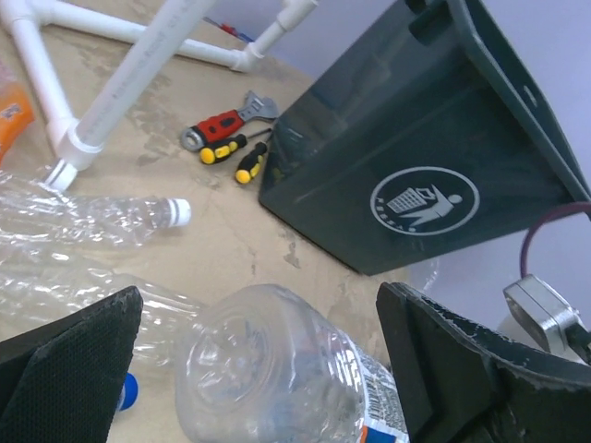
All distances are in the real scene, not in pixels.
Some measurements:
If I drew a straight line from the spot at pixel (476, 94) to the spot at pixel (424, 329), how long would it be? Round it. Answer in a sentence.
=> Measured point to point, the spot at pixel (476, 94) and the spot at pixel (424, 329) are 34 cm apart.
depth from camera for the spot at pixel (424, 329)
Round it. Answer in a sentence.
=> Relative to the camera, the spot at pixel (424, 329) sits at a depth of 11 cm.
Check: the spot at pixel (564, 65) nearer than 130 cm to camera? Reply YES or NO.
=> YES.
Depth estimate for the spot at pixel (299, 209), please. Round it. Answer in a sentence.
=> The estimated depth of the spot at pixel (299, 209) from the camera is 57 cm.
